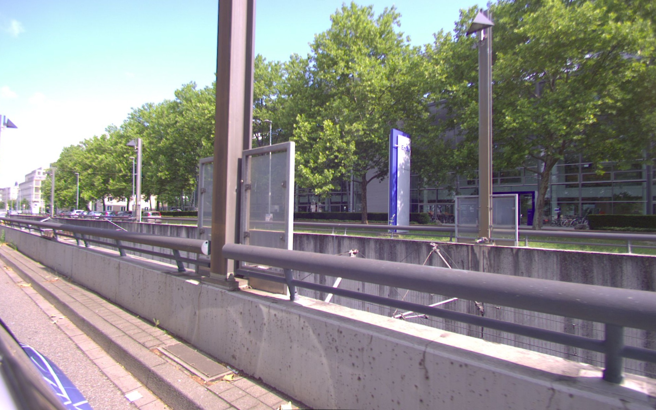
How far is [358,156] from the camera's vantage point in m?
2.46

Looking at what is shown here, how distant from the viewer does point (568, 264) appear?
25.2ft

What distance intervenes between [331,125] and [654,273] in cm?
795

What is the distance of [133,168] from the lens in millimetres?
52687

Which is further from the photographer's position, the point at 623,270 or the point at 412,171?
the point at 412,171

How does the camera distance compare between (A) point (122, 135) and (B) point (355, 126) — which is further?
(A) point (122, 135)

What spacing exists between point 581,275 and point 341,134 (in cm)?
784

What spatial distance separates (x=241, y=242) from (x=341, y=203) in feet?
46.8

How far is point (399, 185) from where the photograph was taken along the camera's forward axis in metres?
2.18

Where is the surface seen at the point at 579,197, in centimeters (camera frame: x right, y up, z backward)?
(3067, 72, -4077)

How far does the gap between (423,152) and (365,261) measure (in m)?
11.0

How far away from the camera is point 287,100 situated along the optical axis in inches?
102

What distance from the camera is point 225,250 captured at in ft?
55.6

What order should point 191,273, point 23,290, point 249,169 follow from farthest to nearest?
1. point 249,169
2. point 191,273
3. point 23,290

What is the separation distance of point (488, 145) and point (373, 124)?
63.7 ft

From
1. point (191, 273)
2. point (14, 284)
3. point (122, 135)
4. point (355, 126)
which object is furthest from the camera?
point (122, 135)

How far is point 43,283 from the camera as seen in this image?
20.7 feet

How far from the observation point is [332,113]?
107 inches

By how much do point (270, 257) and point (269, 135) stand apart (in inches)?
1109

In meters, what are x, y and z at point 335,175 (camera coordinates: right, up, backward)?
(0.09, 0.21, -2.55)

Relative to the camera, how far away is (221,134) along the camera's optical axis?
33.0 metres

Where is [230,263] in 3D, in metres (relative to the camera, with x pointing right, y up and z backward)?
(-4.53, -2.81, -16.61)
